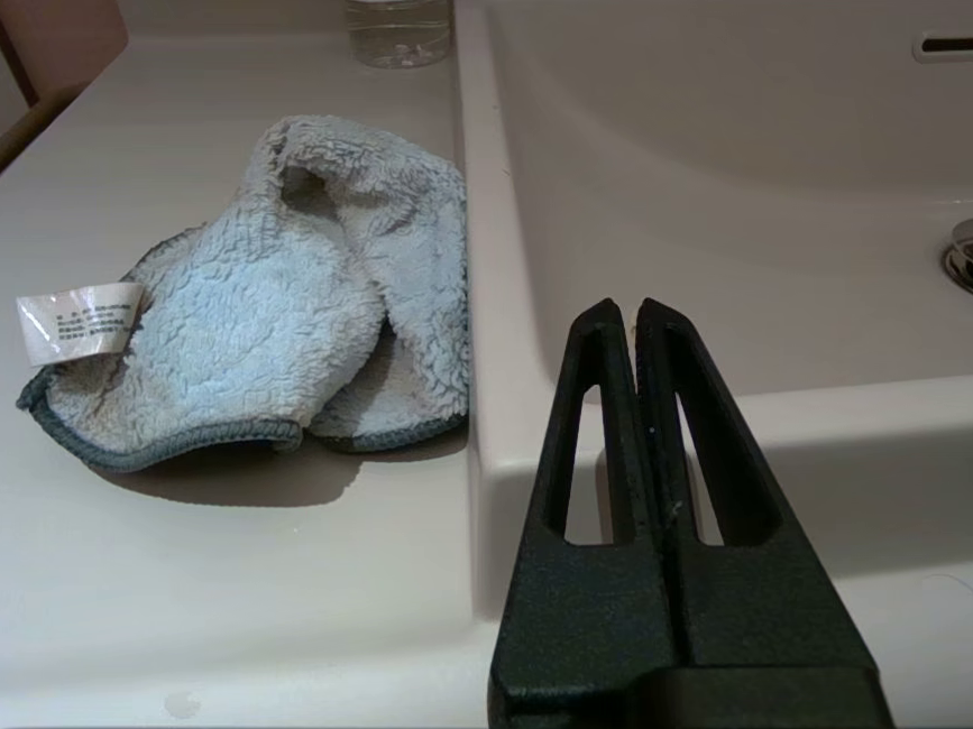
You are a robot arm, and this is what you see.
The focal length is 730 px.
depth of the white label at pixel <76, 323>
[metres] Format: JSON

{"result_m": 0.20}

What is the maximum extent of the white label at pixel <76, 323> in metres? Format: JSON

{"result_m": 0.03}

